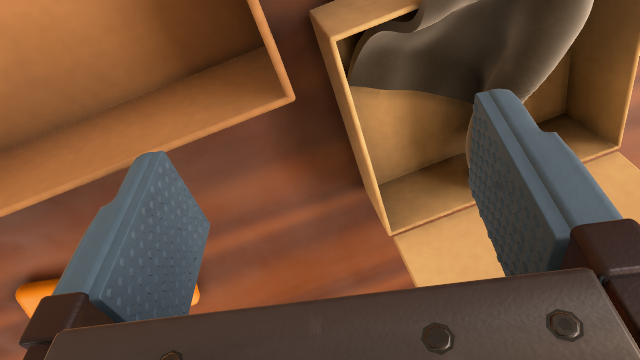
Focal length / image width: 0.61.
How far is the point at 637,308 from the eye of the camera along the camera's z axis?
0.063m

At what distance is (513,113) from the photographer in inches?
3.97

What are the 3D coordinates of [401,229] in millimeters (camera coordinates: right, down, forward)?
(46, 28, 225)

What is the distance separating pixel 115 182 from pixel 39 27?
8.5 centimetres

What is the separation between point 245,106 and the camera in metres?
0.147

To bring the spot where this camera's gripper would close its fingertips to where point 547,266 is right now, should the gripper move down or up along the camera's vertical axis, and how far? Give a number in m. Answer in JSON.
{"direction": "down", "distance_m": 0.022}

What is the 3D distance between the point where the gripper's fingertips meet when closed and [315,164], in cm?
11.0

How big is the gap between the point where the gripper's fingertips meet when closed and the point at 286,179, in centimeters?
11.5

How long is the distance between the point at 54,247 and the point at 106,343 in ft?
0.680

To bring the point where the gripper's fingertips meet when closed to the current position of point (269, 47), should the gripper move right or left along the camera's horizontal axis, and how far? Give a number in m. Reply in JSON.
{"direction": "left", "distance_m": 0.018}

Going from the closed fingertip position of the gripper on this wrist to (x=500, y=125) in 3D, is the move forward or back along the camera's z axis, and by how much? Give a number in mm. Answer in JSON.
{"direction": "back", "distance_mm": 32}

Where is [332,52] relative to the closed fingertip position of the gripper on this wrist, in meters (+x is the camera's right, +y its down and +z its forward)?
(0.004, -0.047, 0.026)

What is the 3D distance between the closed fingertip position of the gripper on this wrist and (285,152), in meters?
0.104

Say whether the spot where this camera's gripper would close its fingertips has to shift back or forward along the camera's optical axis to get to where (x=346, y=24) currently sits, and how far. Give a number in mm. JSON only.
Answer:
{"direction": "forward", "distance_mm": 27}

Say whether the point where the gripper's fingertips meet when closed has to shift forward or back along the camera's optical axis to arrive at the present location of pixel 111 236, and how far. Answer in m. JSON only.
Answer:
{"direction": "back", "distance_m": 0.032}

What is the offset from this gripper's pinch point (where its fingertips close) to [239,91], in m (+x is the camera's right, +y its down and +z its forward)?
(-0.034, -0.032, 0.028)

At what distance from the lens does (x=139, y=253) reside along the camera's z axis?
104mm

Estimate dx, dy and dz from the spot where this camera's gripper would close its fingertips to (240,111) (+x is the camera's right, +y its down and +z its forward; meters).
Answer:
(-0.030, -0.021, 0.014)

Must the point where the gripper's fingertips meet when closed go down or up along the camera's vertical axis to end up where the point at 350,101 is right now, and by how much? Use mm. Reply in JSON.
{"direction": "up", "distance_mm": 30}

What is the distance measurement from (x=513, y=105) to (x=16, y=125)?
0.701 ft
